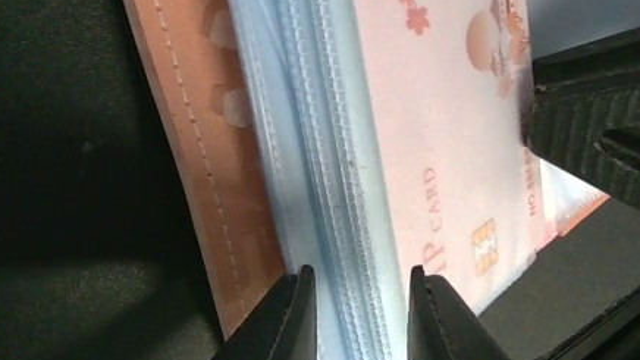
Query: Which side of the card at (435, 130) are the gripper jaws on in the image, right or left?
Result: Left
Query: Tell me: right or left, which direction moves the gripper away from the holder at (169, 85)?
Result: Right
